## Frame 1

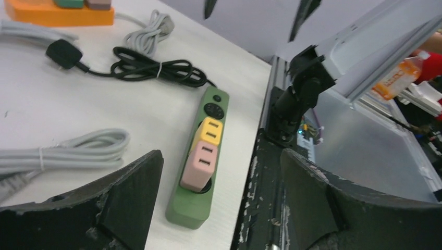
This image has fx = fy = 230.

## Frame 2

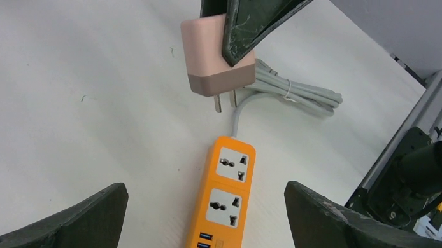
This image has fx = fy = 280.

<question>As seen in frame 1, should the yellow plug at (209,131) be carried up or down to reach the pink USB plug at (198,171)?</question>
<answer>Down.</answer>
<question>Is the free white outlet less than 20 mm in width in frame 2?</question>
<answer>No.</answer>
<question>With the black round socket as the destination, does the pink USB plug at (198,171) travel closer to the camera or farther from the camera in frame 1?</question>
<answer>Farther.</answer>
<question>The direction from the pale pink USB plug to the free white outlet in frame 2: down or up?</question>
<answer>Down.</answer>
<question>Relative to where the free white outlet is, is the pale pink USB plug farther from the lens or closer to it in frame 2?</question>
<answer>Closer.</answer>
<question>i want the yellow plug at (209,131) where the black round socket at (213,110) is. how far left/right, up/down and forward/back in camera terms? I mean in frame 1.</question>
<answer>1 mm right; 32 mm up; 100 mm forward.</answer>
